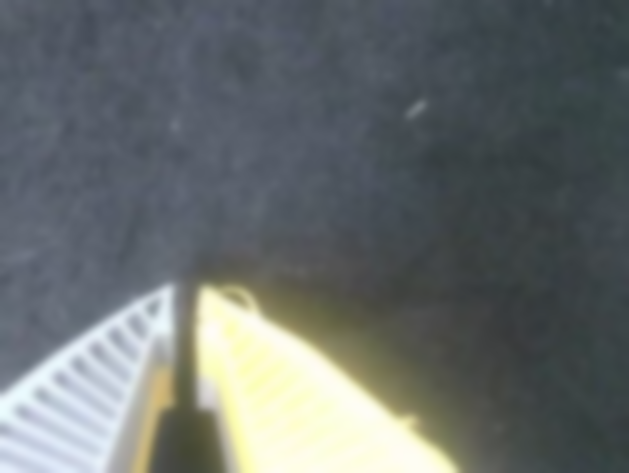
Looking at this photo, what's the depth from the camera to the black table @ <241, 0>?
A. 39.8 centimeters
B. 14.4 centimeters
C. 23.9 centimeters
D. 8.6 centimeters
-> B.
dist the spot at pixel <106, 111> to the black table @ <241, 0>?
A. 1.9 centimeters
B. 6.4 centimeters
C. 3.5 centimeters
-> C.
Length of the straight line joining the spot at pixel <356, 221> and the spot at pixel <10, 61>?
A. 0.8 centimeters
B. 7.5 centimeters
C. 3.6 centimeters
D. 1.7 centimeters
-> B.
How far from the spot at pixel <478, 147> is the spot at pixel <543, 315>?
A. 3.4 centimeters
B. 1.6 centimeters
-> A.
